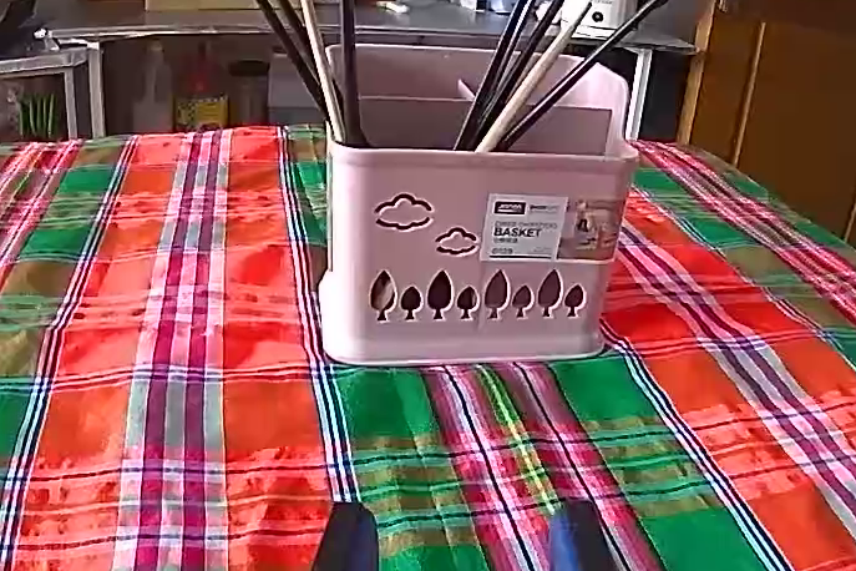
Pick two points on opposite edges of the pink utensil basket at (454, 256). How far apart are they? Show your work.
Physical size ≈ 14.2 cm
Edge pixels: (328, 201), (620, 219)
Size in the image = √((620 - 328)² + (219 - 201)²) = 293 px
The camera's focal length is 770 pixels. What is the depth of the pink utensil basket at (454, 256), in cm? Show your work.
Distance = focal length × physical size / size in the image = 770 × 14.2 / 293 = 37.3 cm
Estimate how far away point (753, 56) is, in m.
1.485
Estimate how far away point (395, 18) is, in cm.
134.4
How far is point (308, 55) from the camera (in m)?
0.322
